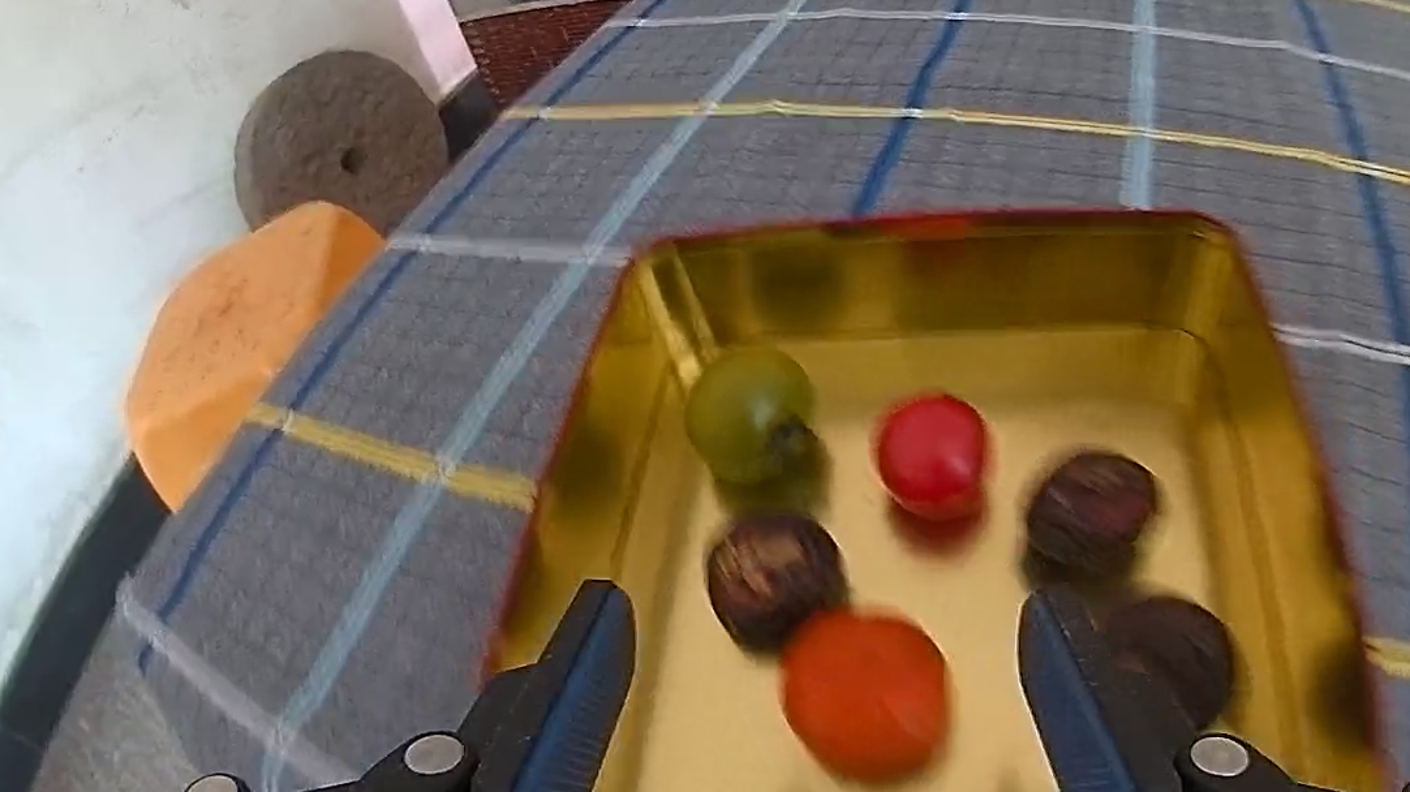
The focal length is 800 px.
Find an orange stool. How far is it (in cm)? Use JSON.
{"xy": [235, 319], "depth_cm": 63.1}
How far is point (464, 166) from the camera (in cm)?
38.6
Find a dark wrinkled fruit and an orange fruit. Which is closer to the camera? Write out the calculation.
Dark wrinkled fruit: at (770, 572), depth ≈ 18.5 cm
Orange fruit: at (865, 684), depth ≈ 15.6 cm
Compare the depths: 15.6 < 18.5
Answer: orange fruit
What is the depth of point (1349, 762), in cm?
11.9
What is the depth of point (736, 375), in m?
0.212
